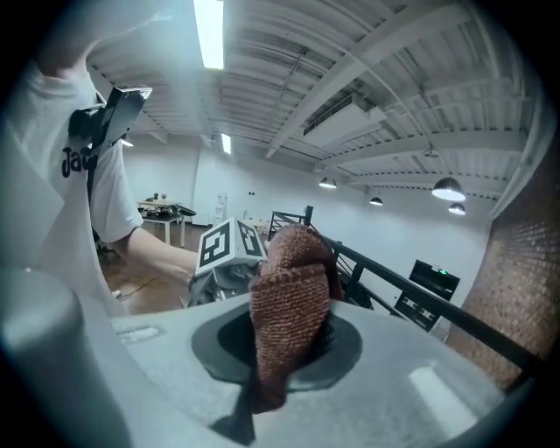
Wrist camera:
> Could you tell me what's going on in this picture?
A reddish-brown textured cloth hangs in front of the camera over a pale surface, while a person in a white T-shirt stands at the left of a large white room with a metal ceiling.
> Does the point at (245, 109) appear deeper in the image than the point at (367, 132)? (Y/N)
Y.
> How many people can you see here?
There is one person in view.
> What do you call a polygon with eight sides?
An octagon
> From this vantage point, how far off is the brown cloth at (288, 301)? Measure in metres.
0.07 m.
> Along the viewing direction, how far away is the point at (310, 160)? Measure in metres.
4.51 m.
